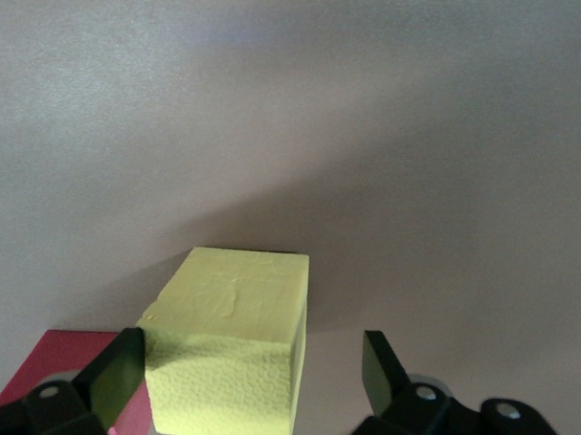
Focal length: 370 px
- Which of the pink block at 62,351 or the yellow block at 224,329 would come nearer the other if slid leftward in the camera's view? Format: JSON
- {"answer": "the yellow block"}
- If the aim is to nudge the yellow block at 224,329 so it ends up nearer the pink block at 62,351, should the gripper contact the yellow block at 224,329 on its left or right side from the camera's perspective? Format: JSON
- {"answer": "right"}
